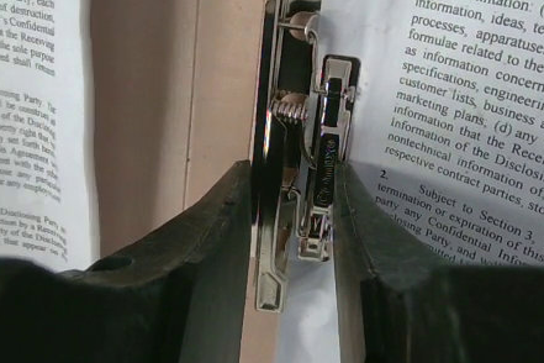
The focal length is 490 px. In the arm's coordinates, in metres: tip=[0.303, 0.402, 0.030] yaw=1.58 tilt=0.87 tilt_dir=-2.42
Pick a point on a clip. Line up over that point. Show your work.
Clip: at (301, 130)
Where the gripper would land: (293, 174)
Offset right in the image ≈ 0.004 m
Offset up in the image ≈ 0.015 m
Image right, in the arm's axes = (cos(yaw), sin(yaw)) = (cos(1.58), sin(1.58)) = (-0.009, 1.000)
Image up, in the arm's axes = (-sin(yaw), cos(yaw)) = (-1.000, -0.009)
Move = offset right · image right + offset up · image up = 0.004 · (-0.009, 1.000) + 0.015 · (-1.000, -0.009) = (-0.015, 0.004) m
New position = tip + move = (0.303, 0.402) + (-0.015, 0.004) = (0.288, 0.406) m
Distance to move = √((-0.015)² + 0.004²) = 0.016 m
Already lined up (within 0.02 m)? 0.016 < 0.02, so yes
